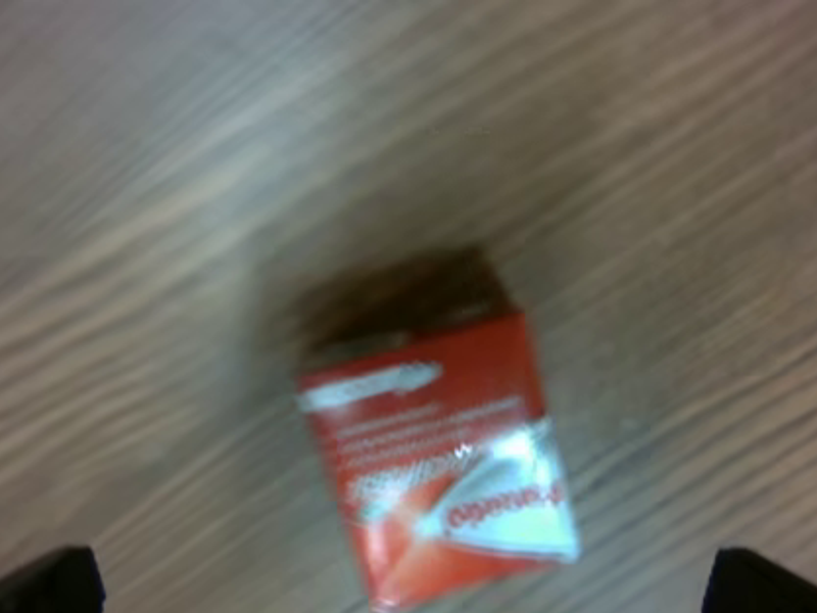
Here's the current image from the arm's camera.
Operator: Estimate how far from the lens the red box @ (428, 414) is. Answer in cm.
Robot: 18.9 cm
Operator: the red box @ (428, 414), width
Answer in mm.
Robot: 67 mm
